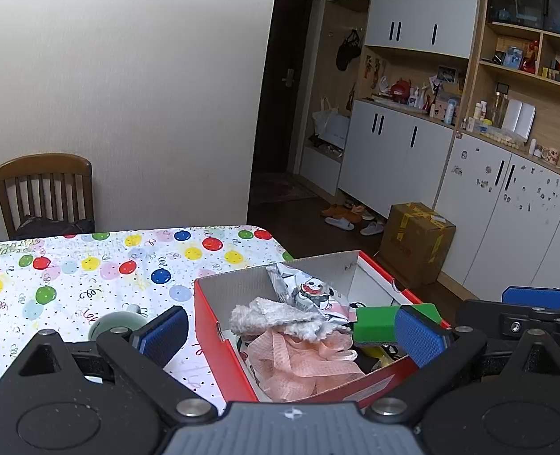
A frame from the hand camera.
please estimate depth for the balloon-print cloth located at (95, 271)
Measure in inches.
20.9 in
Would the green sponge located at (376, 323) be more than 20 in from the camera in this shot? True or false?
false
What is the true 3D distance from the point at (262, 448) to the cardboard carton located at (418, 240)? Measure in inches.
73.7 in
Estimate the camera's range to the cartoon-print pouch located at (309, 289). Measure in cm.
41.0 cm
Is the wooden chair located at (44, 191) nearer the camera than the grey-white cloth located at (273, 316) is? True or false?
false
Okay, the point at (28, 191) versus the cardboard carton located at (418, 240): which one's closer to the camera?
the point at (28, 191)
